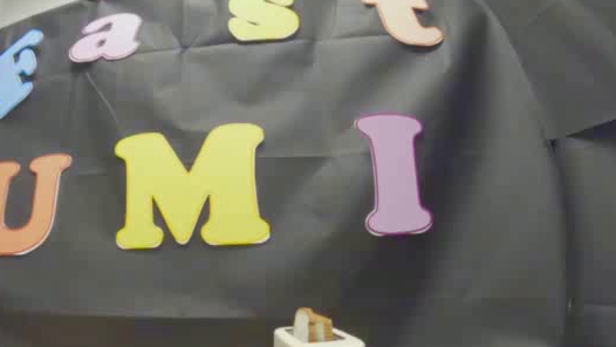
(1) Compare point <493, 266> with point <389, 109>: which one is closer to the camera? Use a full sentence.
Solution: Measured from the camera, the closer of point <493, 266> and point <389, 109> is point <493, 266>.
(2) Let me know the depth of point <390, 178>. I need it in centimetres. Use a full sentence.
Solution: From where the picture was taken, point <390, 178> is about 85 centimetres away.
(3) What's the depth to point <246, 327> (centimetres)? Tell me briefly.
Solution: The distance between the lens and point <246, 327> is 75 centimetres.
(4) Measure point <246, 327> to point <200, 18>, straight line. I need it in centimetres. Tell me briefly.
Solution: As the crow flies, point <246, 327> to point <200, 18> is 96 centimetres.
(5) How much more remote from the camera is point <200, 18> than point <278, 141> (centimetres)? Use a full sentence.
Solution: Along the optical axis, point <200, 18> lies beyond point <278, 141> by 16 centimetres.
